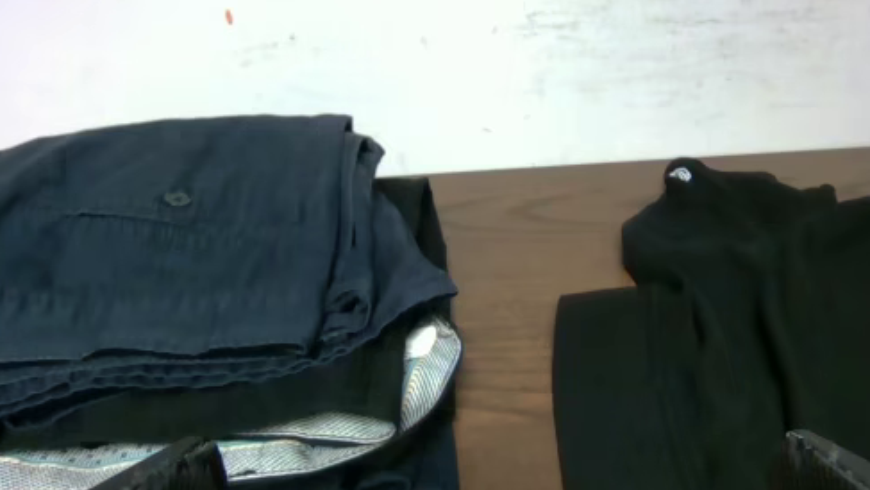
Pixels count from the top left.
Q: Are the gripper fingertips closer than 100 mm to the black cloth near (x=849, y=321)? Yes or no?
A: no
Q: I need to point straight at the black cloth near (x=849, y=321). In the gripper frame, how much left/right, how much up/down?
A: 225 mm right and 127 mm down
